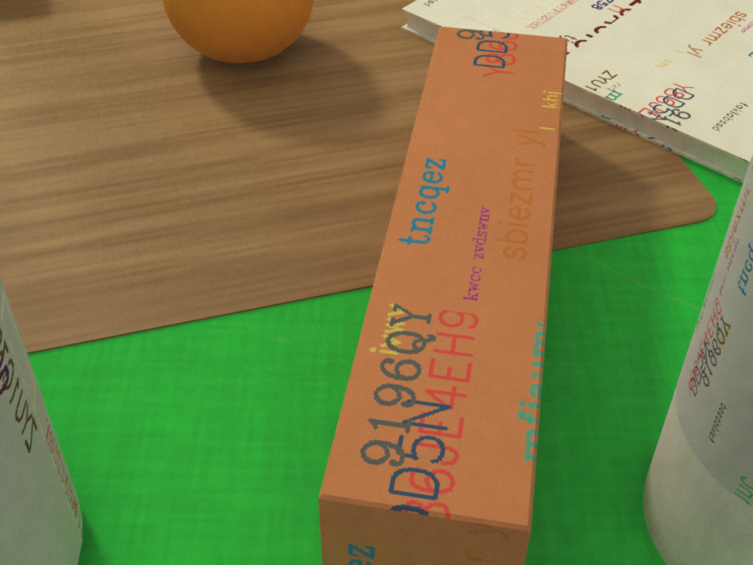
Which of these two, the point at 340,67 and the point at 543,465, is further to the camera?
the point at 340,67

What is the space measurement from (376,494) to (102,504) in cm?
8.3

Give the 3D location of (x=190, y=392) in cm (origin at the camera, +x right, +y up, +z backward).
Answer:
(-5.2, -3.1, -28.2)

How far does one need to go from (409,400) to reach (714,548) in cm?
7.6

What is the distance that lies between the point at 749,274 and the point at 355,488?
90mm

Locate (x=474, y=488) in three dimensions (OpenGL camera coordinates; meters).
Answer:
(0.021, -0.044, -0.213)

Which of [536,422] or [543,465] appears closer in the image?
[536,422]

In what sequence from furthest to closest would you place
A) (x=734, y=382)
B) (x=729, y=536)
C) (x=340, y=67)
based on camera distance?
(x=340, y=67), (x=729, y=536), (x=734, y=382)

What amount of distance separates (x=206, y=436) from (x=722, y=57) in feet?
0.829

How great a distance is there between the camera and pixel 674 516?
0.234 m

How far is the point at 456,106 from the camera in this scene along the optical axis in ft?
1.034

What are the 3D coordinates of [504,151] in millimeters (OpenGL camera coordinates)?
(38, 39, -298)

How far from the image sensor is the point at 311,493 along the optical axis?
0.258 m

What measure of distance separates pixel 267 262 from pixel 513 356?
0.107 metres

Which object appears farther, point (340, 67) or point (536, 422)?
point (340, 67)

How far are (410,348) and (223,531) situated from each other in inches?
2.59

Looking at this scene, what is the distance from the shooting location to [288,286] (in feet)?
1.022

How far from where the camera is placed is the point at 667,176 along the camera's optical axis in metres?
0.353

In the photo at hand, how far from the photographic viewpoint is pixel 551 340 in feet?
0.974

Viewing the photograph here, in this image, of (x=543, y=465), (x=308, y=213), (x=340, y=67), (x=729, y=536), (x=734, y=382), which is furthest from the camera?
(x=340, y=67)

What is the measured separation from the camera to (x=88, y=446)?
0.268 metres

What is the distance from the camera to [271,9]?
0.371 meters

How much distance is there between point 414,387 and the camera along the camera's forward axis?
0.233 meters
